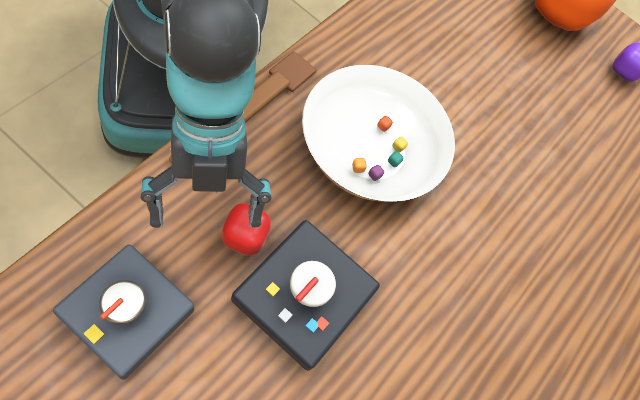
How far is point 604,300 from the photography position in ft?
2.548

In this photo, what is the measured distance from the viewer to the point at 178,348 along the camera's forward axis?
2.063 ft

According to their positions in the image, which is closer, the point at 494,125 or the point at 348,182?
the point at 348,182

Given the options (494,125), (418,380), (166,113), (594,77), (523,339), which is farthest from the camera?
(166,113)

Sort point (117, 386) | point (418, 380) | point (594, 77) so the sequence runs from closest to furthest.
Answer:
point (117, 386), point (418, 380), point (594, 77)

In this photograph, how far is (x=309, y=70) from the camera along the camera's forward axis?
0.827 metres

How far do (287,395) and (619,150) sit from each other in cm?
67.9

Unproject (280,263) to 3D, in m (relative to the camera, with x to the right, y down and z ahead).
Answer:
(-0.049, 0.078, 0.666)

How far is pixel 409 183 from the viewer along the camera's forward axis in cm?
77.0

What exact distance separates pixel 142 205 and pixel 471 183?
1.548ft

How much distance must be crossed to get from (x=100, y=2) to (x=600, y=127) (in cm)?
151.4

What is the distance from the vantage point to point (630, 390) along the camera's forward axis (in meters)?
0.726

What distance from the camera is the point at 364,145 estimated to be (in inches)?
31.18

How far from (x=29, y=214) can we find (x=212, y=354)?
1.001m

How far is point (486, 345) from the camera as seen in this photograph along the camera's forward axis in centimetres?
71.0

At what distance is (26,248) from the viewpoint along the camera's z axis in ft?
4.476

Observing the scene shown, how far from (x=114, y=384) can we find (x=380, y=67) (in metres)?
0.547

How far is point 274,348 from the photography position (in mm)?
652

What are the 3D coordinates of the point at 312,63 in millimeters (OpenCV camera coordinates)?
(-12, -213, 846)

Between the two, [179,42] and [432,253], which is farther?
[432,253]

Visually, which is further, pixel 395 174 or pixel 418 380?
pixel 395 174

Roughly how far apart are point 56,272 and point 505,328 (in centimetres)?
57.2

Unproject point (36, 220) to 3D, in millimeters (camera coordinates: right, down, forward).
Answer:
(-732, 53, 1398)
